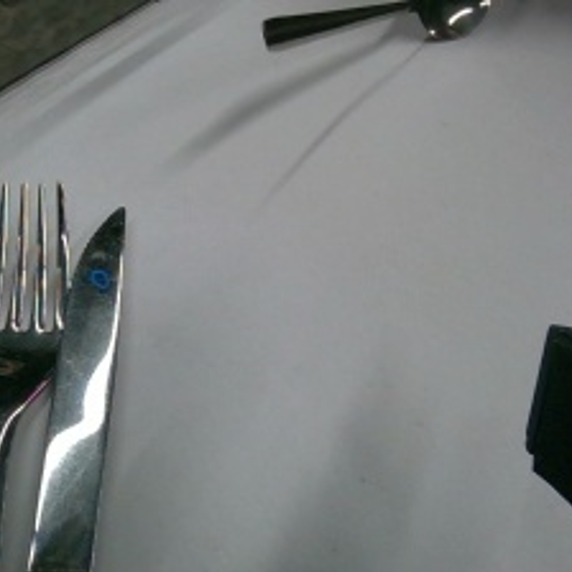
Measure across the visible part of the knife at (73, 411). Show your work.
Physical size ≈ 1.3 cm
Opposite edges: (51, 409), (107, 414)
Size in pixels = √((107 − 51)² + (414 − 409)²) = 56 px
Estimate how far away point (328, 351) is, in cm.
15.7
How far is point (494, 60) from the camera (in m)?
0.272
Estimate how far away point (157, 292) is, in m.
0.164
